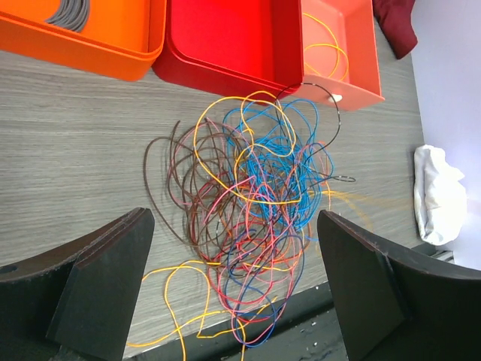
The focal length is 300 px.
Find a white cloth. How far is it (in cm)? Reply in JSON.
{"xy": [440, 195], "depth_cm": 60.5}
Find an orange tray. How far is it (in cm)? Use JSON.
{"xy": [114, 35], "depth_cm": 31.2}
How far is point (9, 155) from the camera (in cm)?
24.9
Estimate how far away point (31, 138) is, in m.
0.26
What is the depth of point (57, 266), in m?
0.08
